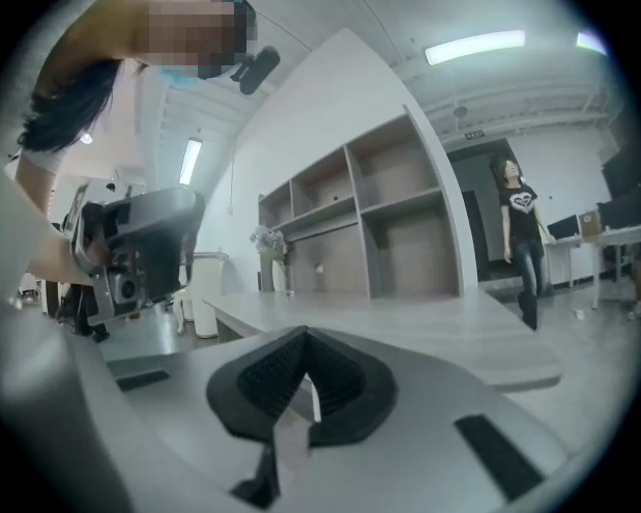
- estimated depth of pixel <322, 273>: 29.8 inches
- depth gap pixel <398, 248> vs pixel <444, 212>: 5.5 inches
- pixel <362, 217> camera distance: 19.3 inches
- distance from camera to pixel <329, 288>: 28.8 inches
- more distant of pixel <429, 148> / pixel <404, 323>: Pixel <429, 148>
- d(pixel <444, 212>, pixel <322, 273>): 21.9 inches
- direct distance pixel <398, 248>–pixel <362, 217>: 6.7 inches
